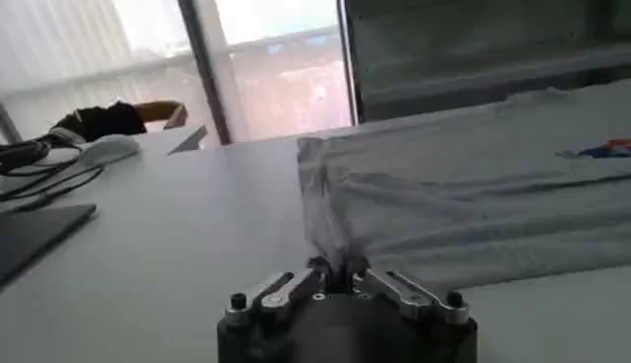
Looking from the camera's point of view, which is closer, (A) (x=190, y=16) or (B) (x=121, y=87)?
(A) (x=190, y=16)

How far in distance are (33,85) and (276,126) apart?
133.3 centimetres

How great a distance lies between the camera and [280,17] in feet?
4.84

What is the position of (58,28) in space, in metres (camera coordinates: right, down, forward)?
(-1.273, -0.777, 1.594)

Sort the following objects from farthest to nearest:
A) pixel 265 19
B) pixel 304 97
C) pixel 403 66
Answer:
pixel 304 97 > pixel 265 19 > pixel 403 66

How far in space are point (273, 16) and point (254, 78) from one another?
0.30m

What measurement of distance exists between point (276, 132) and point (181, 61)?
23.15 inches

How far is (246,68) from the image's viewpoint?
5.275ft

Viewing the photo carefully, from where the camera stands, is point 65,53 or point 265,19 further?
point 65,53

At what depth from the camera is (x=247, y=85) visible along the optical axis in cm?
164.8

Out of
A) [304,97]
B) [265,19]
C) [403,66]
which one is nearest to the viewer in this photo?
[403,66]

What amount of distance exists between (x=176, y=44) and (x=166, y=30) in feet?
0.26

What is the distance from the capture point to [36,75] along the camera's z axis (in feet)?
5.63

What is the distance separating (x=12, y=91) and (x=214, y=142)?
44.06 inches

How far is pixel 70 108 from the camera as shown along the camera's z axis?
5.876ft

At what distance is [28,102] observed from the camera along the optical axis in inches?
70.36

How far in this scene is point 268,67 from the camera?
1.59 meters

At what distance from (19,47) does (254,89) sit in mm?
1219

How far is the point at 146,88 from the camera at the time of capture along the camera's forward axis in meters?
1.71

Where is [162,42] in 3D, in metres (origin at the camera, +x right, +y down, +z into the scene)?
(-0.763, -0.705, 1.596)

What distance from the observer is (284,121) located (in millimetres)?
1722

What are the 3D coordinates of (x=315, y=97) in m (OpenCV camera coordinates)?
(-0.003, -0.446, 1.642)

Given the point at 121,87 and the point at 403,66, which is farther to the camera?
the point at 121,87
